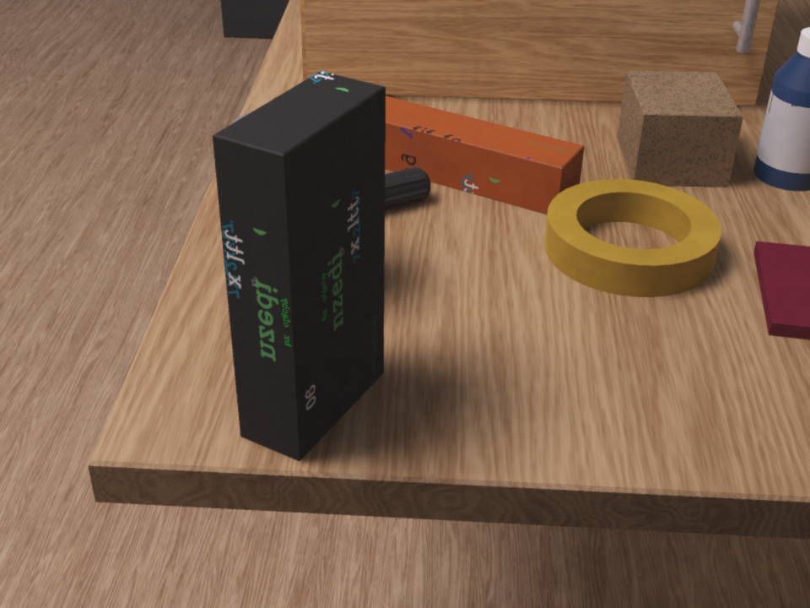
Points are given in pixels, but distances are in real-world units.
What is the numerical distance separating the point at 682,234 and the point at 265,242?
1.164 feet

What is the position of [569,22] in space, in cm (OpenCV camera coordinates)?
(13.6, -23.4, 88.4)

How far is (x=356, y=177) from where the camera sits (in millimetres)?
510

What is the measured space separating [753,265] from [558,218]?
134 mm

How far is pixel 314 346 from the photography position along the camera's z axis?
523 millimetres

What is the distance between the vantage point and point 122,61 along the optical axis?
274.2cm

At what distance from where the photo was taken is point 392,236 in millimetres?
734

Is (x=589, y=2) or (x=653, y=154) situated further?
(x=589, y=2)

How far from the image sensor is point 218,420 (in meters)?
0.573

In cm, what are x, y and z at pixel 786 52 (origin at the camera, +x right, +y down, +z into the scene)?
(37.0, -24.3, 103.2)

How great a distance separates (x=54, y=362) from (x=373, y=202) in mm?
1298

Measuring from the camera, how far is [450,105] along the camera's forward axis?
0.917 metres

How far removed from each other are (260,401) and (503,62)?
0.474 m

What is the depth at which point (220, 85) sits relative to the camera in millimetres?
2624

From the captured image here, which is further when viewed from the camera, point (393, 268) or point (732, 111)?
point (732, 111)

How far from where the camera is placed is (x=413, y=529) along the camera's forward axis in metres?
1.419

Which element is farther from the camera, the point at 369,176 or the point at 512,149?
the point at 512,149
